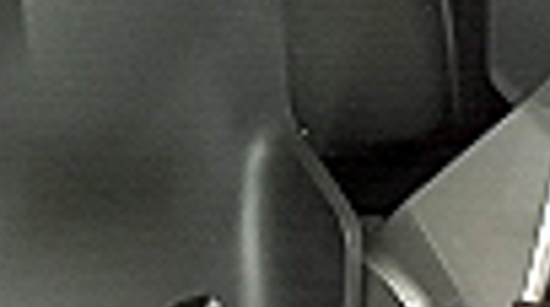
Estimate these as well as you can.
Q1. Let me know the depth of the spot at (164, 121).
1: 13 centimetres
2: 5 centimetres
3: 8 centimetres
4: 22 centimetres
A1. 4: 22 centimetres

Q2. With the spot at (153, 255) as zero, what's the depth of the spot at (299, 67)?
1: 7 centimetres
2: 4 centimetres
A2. 1: 7 centimetres

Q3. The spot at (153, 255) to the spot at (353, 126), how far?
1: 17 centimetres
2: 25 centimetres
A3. 1: 17 centimetres

